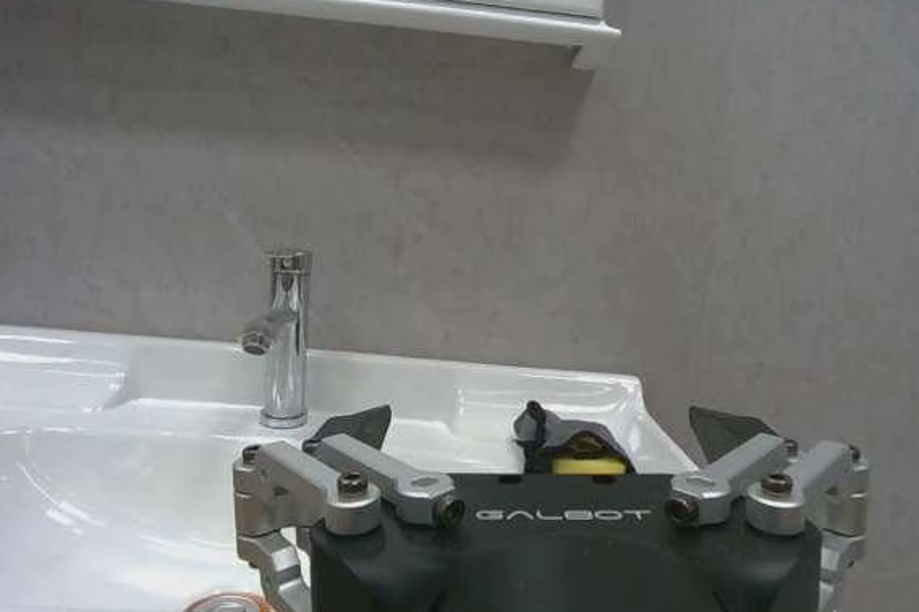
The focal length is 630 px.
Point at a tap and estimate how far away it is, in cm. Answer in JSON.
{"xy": [279, 334], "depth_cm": 61.2}
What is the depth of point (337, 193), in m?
0.74
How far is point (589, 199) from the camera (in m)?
0.76
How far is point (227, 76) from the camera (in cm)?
72.6
